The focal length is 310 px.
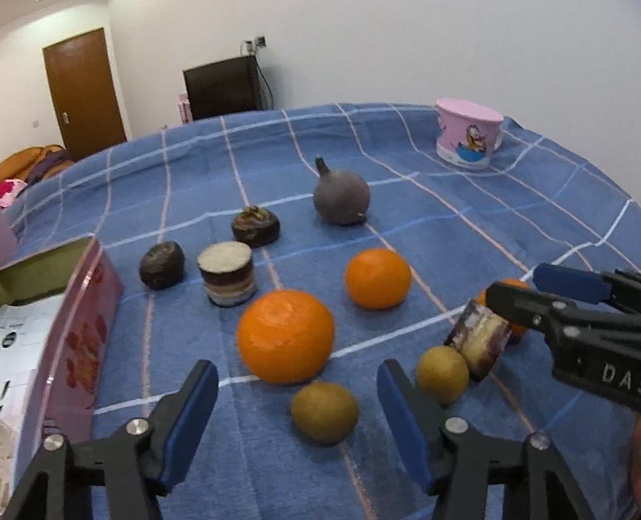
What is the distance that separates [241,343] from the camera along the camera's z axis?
133 millimetres

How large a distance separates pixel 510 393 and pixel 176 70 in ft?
9.44

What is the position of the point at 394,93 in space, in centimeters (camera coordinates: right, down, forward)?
(31.1, -68.4, 109.6)

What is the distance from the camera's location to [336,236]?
0.25 metres

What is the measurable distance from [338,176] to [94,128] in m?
4.46

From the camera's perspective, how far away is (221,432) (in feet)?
0.39

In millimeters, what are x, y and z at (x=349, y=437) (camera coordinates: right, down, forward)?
(14, 77, 118)

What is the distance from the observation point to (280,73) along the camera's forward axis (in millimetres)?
1437

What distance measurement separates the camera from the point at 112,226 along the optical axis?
28.5cm

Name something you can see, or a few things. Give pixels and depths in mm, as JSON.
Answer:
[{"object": "small brownish-green fruit", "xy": [324, 410], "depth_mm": 109}, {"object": "big orange", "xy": [284, 328], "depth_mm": 130}, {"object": "pink tin", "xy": [92, 324], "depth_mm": 147}, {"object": "blue checked tablecloth", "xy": [481, 204], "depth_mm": 292}]

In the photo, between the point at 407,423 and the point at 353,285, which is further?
the point at 353,285

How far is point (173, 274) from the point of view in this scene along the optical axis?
19.8 centimetres

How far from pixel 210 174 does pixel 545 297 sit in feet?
1.22

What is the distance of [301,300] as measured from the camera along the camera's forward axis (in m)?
0.14

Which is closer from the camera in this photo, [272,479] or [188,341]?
[272,479]

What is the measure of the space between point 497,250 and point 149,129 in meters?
3.81

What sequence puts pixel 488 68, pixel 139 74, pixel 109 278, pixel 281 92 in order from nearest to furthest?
pixel 109 278
pixel 488 68
pixel 281 92
pixel 139 74

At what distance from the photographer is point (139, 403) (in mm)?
127
